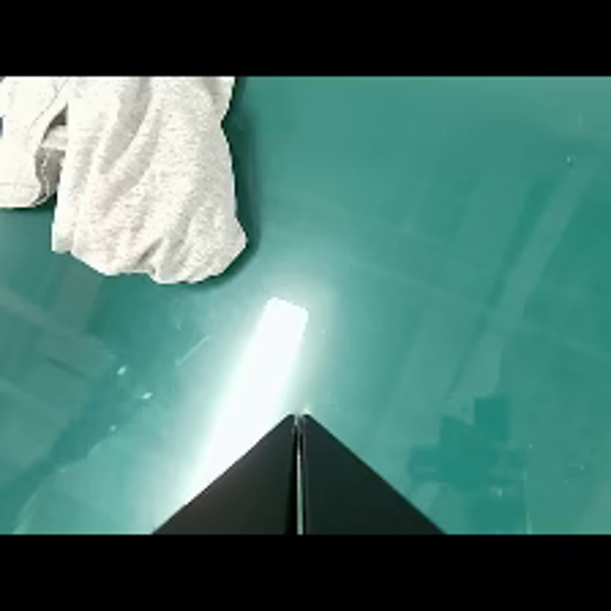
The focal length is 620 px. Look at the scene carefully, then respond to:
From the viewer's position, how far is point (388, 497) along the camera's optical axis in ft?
0.375

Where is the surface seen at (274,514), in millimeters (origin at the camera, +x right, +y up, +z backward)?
(2, -33, -116)

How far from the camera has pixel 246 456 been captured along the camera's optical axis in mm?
138

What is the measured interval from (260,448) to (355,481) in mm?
27

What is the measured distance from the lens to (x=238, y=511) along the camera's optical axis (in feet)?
0.364

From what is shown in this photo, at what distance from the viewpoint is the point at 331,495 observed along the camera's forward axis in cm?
11.7

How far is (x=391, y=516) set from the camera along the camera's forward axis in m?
0.109

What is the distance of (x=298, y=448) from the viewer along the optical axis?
14.5cm

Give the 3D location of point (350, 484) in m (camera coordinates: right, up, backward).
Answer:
(0.017, -0.028, -0.122)

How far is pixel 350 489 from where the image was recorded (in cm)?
11.9

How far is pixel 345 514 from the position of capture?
11.0cm

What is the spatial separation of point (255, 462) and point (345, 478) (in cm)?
2.0

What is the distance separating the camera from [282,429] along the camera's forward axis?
155 mm

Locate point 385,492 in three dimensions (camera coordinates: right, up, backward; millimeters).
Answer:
(23, -29, -117)
